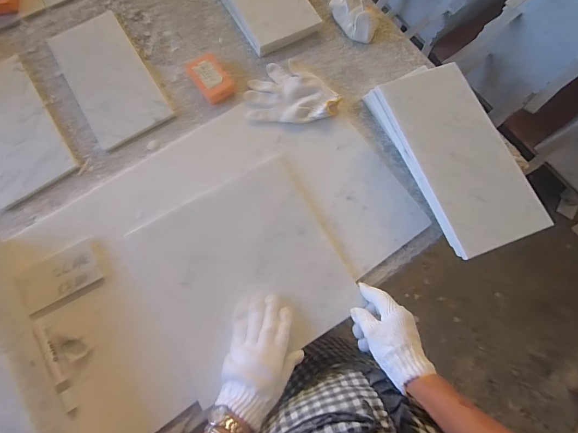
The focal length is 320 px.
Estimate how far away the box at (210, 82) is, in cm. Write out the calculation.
Opposite edges: (196, 59), (226, 99)
Physical size ≈ 10.2 cm
Apparent size = √((226 - 196)² + (99 - 59)²) = 50 px
Distance = focal length · physical size / apparent size = 320 · 10.2 / 50 = 65.3 cm
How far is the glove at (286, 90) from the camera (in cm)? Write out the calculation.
Opposite edges: (243, 94), (340, 98)
Physical size ≈ 19.6 cm
Apparent size = √((340 - 243)² + (98 - 94)²) = 97 px
Distance = focal length · physical size / apparent size = 320 · 19.6 / 97 = 64.7 cm
